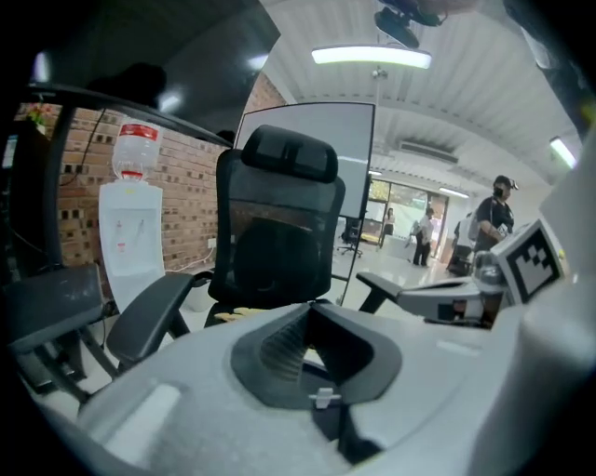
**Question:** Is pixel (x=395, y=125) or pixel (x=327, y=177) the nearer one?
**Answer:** Pixel (x=327, y=177).

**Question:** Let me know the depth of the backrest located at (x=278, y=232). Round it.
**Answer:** 47 cm.

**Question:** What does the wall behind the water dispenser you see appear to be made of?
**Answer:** Brick

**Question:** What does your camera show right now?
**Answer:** A black office chair stands in front of a whiteboard in a bright room, with a water dispenser to the left and a few people in the background on the right.

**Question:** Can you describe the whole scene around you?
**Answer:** I'm in a bright, office-like room with a black mesh chair close in front of me and a white board behind it. On the left, a white water dispenser with a bottle on top stands by a brick wall. On the right, several people are standing farther back near large windows, and a black-and-white square marker is visible nearby.

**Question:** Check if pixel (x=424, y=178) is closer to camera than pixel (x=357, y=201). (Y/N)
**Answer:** N.

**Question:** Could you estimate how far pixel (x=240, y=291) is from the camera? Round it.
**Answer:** 43 cm.

